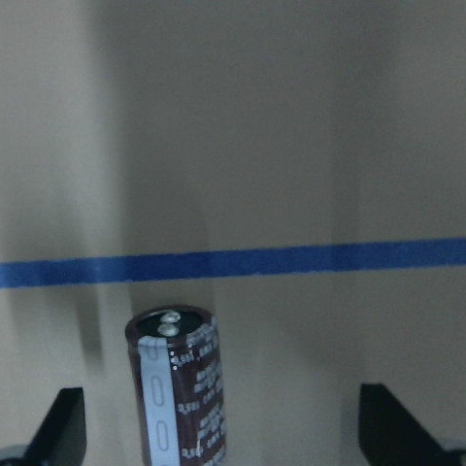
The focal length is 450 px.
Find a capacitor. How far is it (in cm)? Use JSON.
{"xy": [173, 340], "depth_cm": 13.6}
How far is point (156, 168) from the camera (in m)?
0.15
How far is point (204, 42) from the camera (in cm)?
14.2
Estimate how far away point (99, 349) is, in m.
0.17
